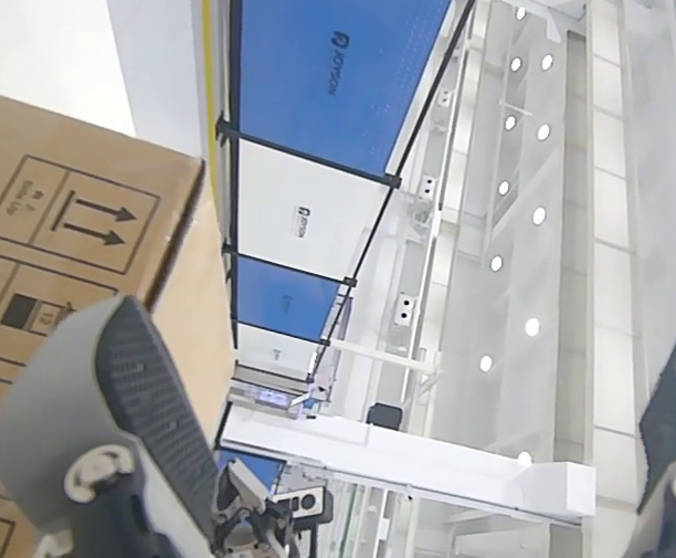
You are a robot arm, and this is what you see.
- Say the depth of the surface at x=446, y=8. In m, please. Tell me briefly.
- The surface at x=446, y=8 sits about 2.35m away.
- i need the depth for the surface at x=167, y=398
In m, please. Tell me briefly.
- The depth is 0.11m.
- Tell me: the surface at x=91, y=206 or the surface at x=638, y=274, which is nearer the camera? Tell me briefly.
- Looks like the surface at x=91, y=206.
